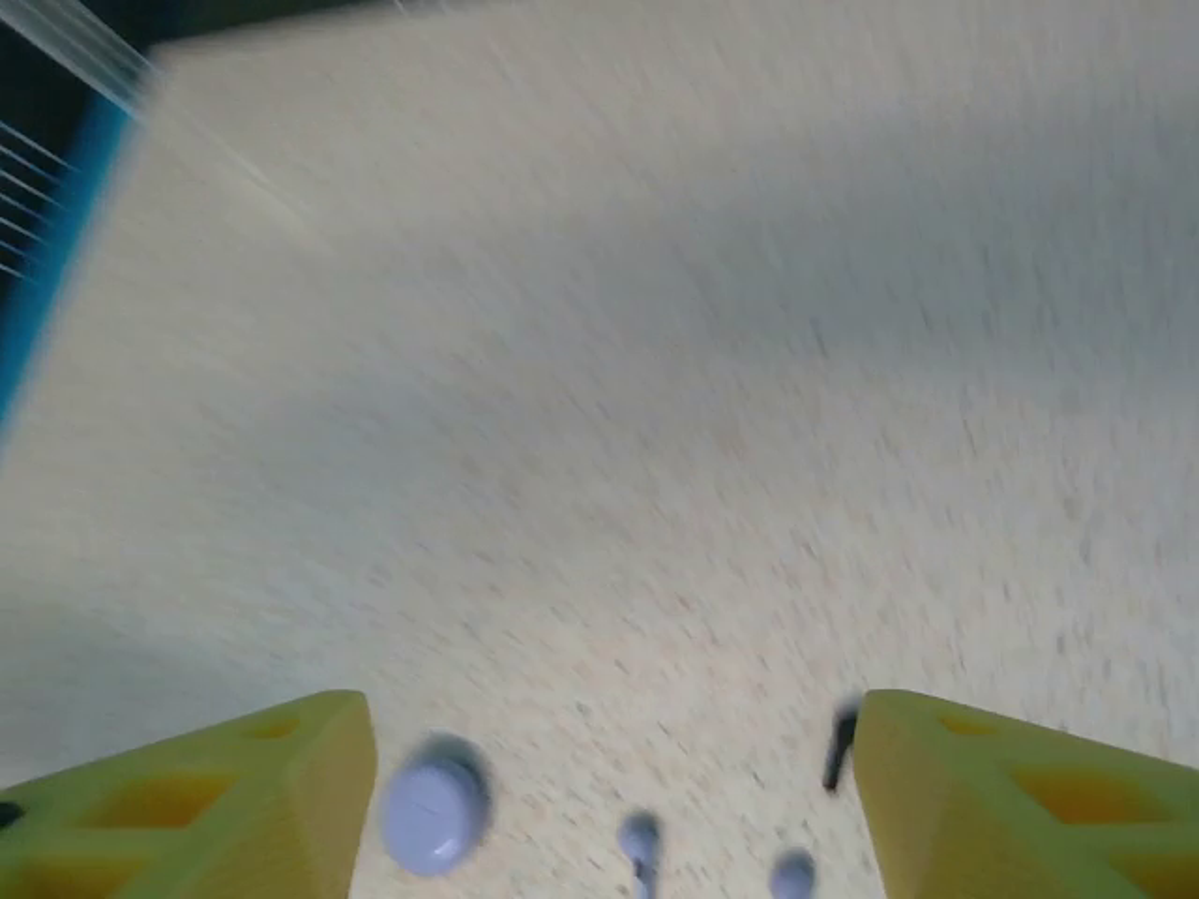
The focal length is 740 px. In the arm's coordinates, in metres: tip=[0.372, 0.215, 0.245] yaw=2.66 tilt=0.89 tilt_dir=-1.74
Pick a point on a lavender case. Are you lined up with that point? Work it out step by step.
Lavender case: at (435, 810)
Going straight down, the gripper lands at: (815, 736)
Gap right in the picture ≈ -0.165 m
Gap up in the picture ≈ -0.029 m
Picture right, in the arm's axes = (cos(yaw), sin(yaw)) = (cos(2.66), sin(2.66)) = (-0.886, 0.463)
Picture up, in the arm's axes = (-sin(yaw), cos(yaw)) = (-0.463, -0.886)
Move = gap right * picture right + gap up * picture up = -0.165 * (-0.886, 0.463) + (-0.029) * (-0.463, -0.886) = (0.160, -0.051) m
Goal = tip + move = (0.372, 0.215) + (0.160, -0.051) = (0.532, 0.164) m
Length of the move = sqrt(0.160^2 + (-0.051)^2) = 0.168 m
Lined up (within 0.02 m)? 0.168 >= 0.02, so no
